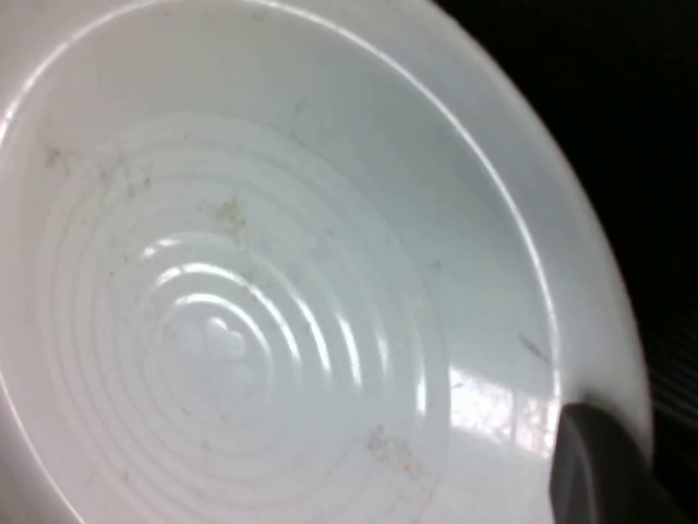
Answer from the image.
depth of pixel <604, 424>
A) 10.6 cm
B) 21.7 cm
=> A
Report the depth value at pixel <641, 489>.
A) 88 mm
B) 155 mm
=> A
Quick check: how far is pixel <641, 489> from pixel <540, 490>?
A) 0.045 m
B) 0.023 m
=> A
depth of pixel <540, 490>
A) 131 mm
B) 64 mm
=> A
